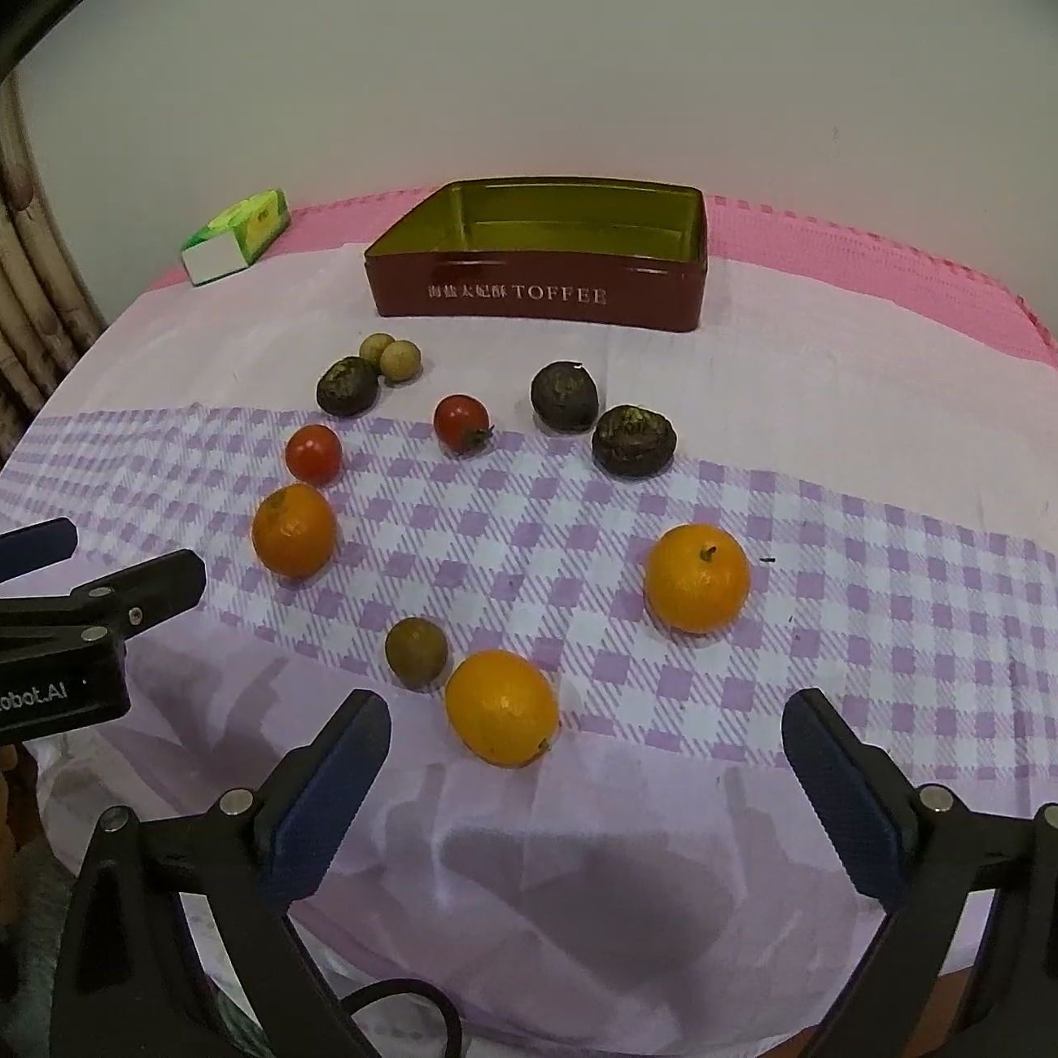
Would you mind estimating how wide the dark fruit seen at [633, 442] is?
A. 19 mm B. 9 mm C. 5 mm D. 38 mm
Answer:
D
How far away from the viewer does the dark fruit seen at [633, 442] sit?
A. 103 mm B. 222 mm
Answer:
B
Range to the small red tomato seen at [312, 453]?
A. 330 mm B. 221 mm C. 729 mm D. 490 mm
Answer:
B
